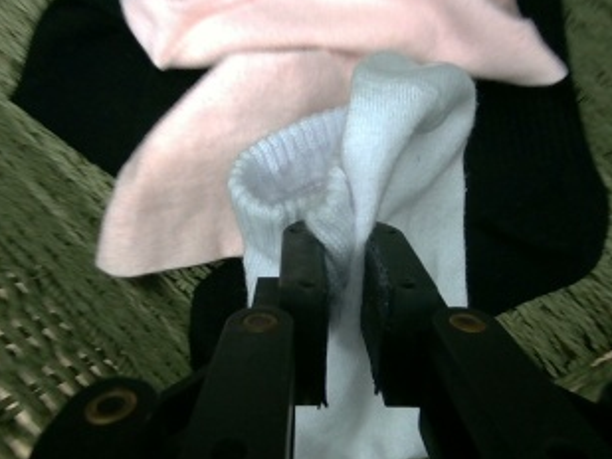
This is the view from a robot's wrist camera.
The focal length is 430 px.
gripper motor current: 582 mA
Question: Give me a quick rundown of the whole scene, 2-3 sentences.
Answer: A black two-jaw gripper is at a white sock with a ribbed cuff. Pink and black fabric items, likely socks too, lie behind and under it. Everything is on a woven, greenish-brown surface.

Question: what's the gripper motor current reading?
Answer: 582 mA

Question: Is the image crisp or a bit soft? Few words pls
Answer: A bit soft and grainy

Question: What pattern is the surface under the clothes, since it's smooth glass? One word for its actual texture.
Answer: Woven

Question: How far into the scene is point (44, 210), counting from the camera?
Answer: 19.4 cm

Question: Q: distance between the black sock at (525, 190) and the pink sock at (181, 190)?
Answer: 12.9 cm

